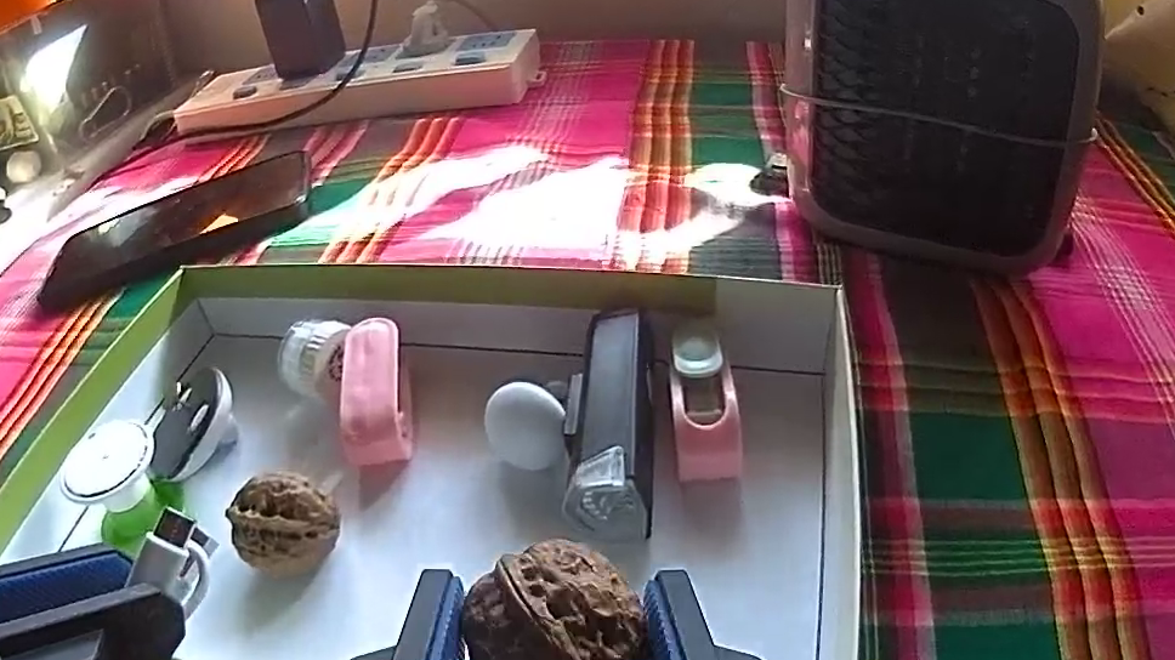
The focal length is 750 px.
Query: From this photo, how wide is the white ball at (521,415)? Roughly is fine. Tell me briefly.
Result: Edge to edge, the white ball at (521,415) spans 0.02 metres.
Query: Could you estimate how far the small heater at (946,43) is from the camera? Roughly is fine. Tell me briefly.
Result: The z-distance from the camera to the small heater at (946,43) is 0.20 metres.
Query: Estimate the camera's range to the white ball at (521,415). Roughly is fine. Tell me briefly.
Result: Seen from the camera, the white ball at (521,415) lies at a depth of 0.21 metres.
